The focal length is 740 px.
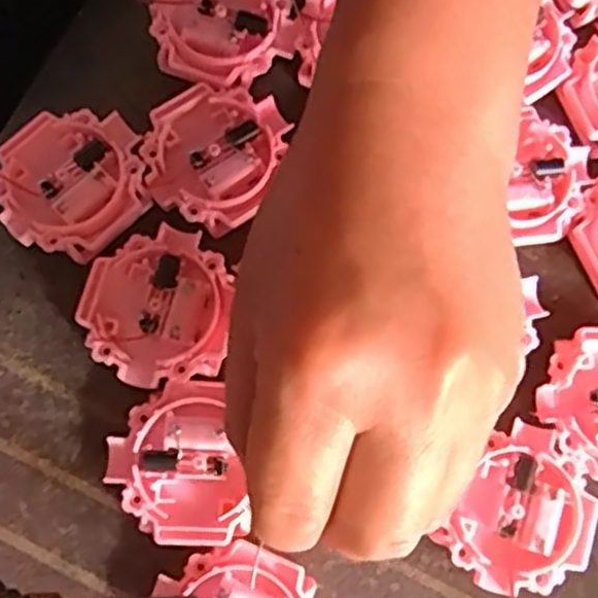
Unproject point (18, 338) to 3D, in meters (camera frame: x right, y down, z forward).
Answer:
(-0.099, 0.014, 0.259)

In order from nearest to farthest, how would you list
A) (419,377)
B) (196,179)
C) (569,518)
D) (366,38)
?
1. (419,377)
2. (366,38)
3. (569,518)
4. (196,179)

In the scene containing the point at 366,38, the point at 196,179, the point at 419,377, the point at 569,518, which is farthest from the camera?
the point at 196,179

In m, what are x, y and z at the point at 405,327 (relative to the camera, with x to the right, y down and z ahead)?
(0.023, 0.006, 0.161)

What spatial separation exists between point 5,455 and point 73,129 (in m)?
0.117

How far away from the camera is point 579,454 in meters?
0.248

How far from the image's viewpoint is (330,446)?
0.543 feet

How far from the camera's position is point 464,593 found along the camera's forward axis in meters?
0.247

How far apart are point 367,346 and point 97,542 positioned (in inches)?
5.43

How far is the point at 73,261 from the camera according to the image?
0.264 metres

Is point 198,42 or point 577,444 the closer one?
point 577,444

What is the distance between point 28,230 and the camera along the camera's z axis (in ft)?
0.853

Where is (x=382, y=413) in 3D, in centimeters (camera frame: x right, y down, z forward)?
(1.8, 2.5, 16.2)

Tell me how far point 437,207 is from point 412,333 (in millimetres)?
37

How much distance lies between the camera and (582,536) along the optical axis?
0.240 m

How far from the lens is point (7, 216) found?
10.34 inches

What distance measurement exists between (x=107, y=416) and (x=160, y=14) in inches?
5.89

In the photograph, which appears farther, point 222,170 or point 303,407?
point 222,170

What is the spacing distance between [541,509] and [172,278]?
14.6 centimetres

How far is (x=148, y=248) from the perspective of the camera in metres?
0.256

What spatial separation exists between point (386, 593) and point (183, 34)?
212 millimetres

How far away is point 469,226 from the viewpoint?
0.185 meters
